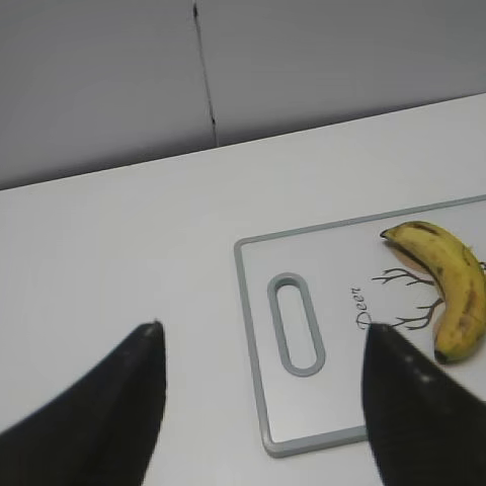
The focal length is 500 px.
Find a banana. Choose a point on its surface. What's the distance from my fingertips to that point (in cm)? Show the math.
Where the fingertips would meet: at (262, 362), depth ≈ 12.0 cm
Banana: at (450, 262), depth ≈ 45.0 cm
Forward = object depth - fingertip depth = 45.0 - 12.0 = 33.0 cm
Right of the fingertips ≈ 17.5 cm
Down from the fingertips ≈ -0.1 cm
Total distance = sqrt(forward^2 + right^2 + down^2) = sqrt(33.0^2 + 17.5^2 + (-0.1)^2) = 37.4 cm
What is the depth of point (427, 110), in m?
0.655
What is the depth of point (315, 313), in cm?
46.7
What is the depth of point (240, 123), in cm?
65.1
